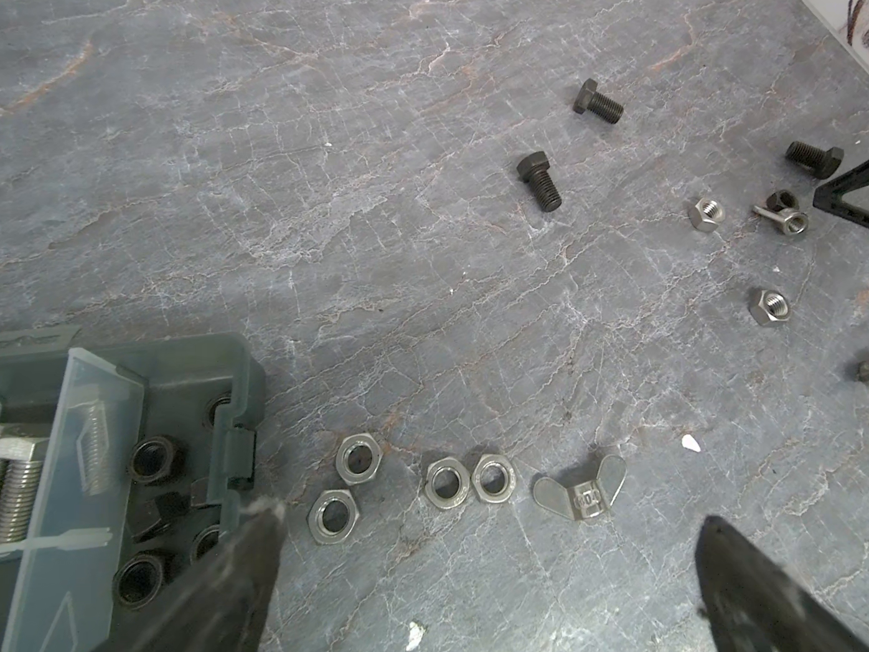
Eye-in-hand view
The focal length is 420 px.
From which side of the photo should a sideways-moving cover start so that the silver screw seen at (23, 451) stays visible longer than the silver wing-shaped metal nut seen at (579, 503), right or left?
right
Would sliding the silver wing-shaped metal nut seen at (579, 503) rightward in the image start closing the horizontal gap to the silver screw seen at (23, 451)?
no
